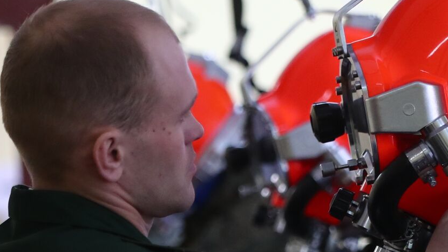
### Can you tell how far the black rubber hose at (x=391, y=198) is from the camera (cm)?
About 151.7 cm.

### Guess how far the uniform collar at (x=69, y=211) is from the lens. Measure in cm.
About 147.3 cm.

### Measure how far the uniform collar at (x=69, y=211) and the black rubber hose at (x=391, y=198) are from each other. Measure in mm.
About 356 mm.

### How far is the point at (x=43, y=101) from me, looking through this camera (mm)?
About 1490 mm.

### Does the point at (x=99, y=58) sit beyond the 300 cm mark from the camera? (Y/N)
N.

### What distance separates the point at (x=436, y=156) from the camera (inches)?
About 59.4 in.

